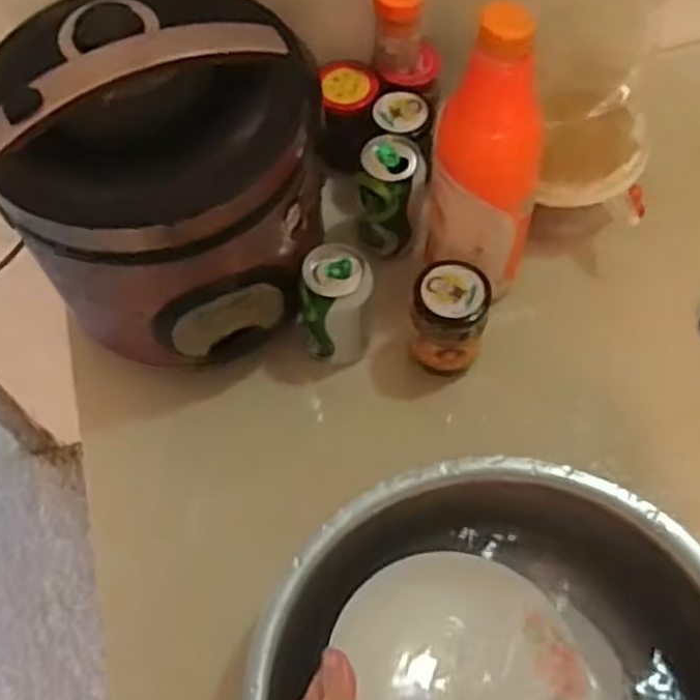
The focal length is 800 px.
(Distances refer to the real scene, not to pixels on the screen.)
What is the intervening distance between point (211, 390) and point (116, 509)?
0.440ft

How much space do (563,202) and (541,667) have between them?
42.0 cm

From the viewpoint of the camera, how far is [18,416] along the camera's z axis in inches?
47.64

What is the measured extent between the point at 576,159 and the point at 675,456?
0.28 metres

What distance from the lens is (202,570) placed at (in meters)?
0.65

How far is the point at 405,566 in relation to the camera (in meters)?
0.53

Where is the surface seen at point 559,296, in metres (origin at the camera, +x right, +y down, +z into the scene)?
(0.206, -0.052, 0.787)

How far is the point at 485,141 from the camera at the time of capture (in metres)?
0.62

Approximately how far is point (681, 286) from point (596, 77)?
0.698 feet

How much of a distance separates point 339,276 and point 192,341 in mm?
133

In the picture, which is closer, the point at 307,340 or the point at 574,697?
the point at 574,697

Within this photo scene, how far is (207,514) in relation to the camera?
0.68 metres

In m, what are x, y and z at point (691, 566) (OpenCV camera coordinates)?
(0.235, 0.150, 0.545)

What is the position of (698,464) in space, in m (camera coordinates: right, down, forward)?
(0.315, 0.104, 0.719)

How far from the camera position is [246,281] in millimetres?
655

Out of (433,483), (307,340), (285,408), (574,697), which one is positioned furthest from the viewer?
(285,408)

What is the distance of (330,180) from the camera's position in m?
0.83

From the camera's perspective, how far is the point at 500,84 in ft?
1.92

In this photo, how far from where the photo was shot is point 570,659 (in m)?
0.53

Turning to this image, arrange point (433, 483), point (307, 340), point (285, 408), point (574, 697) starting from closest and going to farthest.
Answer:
point (574, 697) < point (433, 483) < point (307, 340) < point (285, 408)

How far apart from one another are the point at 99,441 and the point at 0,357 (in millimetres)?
475

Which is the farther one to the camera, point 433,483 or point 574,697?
point 433,483
